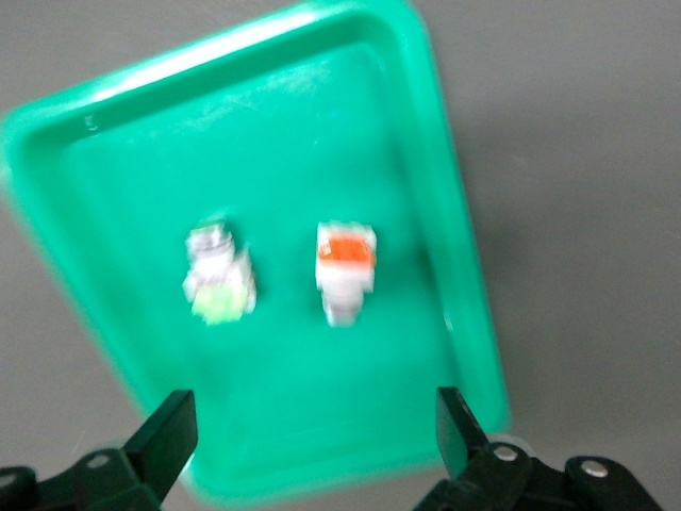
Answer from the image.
According to the wrist camera, the green tray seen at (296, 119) sits relative to the claw's center line at 142 mm up.
The forward distance from the fingertips along the tool axis to the green tray is 109 mm.
